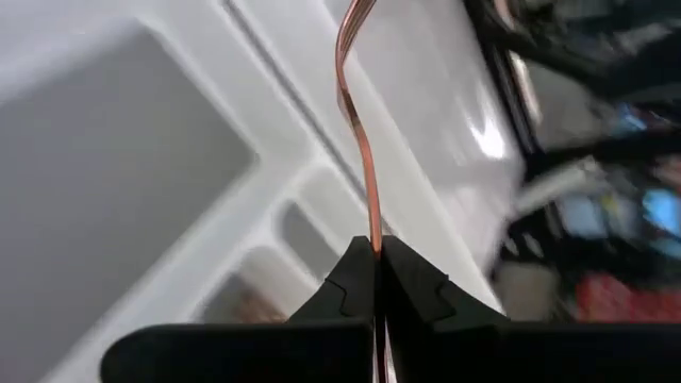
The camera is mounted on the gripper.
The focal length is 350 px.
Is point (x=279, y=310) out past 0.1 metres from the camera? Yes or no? Yes
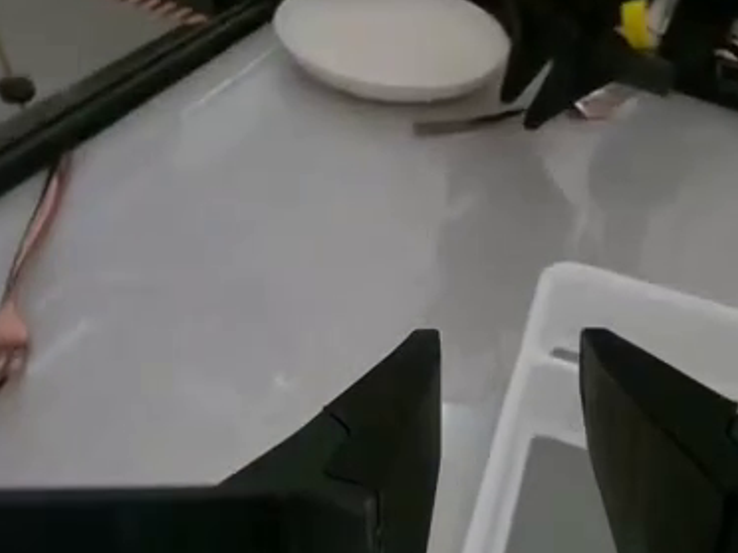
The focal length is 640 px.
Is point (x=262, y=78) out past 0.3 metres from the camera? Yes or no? Yes
